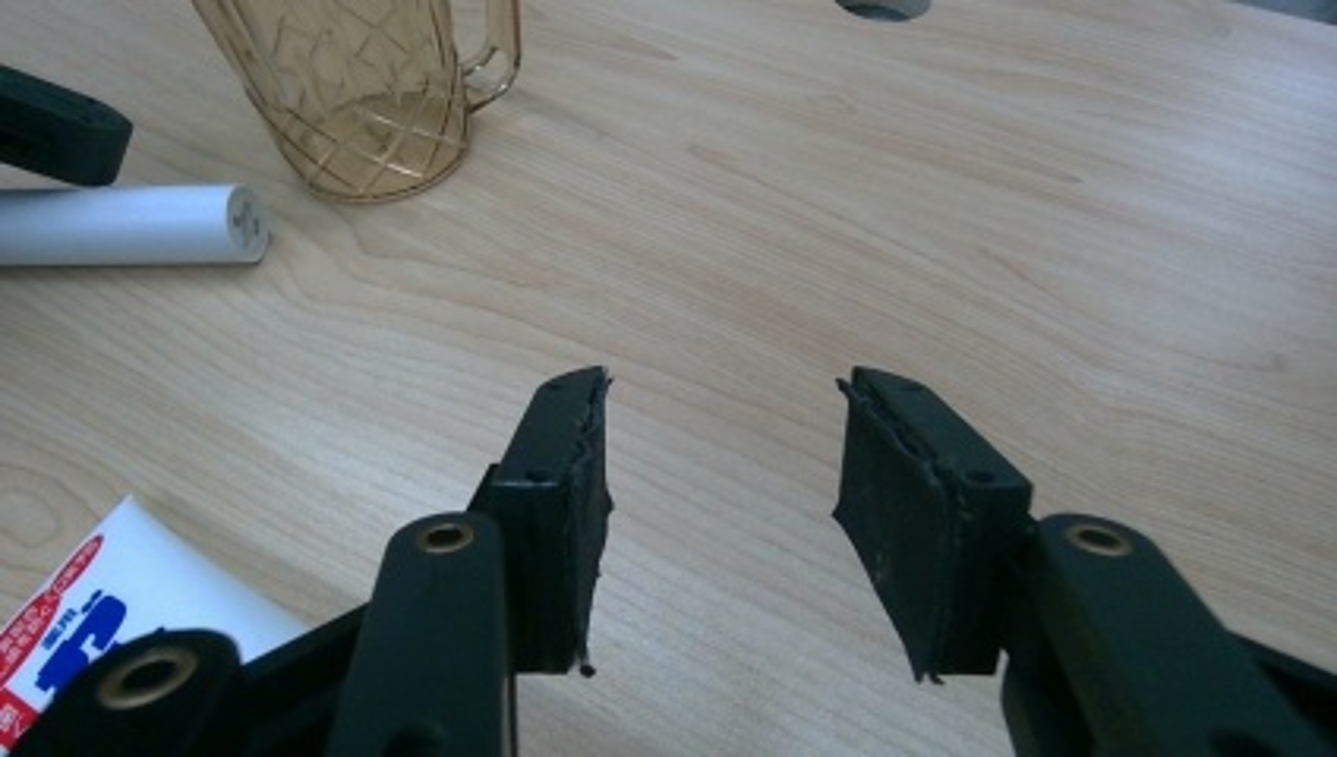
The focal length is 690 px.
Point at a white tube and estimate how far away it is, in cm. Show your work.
Pixel: (118, 225)
Opposite edges: (135, 190), (135, 263)
Apparent span = 263 - 190 = 73 px
Real span ≈ 2.3 cm
Distance from the camera = focal length × real span / apparent span = 690 × 2.3 / 73 = 21.7 cm
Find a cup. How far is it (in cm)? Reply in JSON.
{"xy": [364, 89], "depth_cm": 22.4}
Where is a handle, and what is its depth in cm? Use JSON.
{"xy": [509, 36], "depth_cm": 26.2}
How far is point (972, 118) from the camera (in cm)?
28.5
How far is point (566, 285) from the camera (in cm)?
23.0
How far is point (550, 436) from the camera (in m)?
0.084
